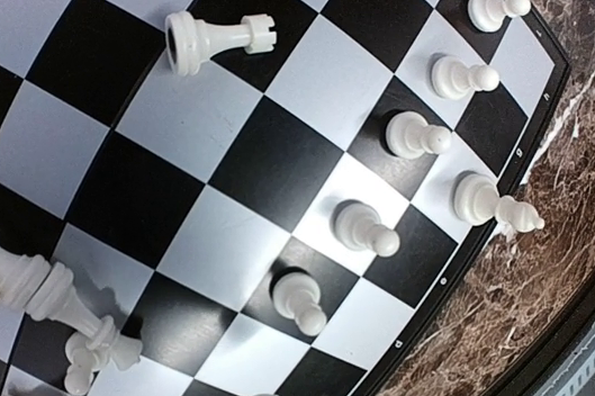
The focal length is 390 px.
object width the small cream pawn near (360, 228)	14 millimeters
